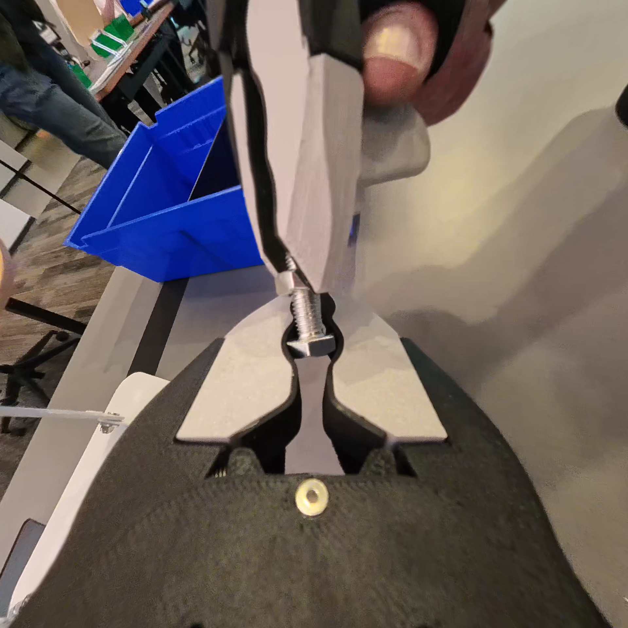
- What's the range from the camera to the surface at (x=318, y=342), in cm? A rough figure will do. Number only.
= 9
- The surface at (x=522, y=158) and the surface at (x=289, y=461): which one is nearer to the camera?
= surface at (x=289, y=461)
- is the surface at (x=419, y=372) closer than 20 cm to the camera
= Yep.
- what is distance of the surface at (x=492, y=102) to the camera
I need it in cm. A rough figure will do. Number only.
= 26
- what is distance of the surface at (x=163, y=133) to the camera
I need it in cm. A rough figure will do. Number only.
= 36
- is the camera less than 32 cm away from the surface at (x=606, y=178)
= Yep.
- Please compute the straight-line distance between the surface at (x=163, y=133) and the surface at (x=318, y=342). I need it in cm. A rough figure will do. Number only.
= 44
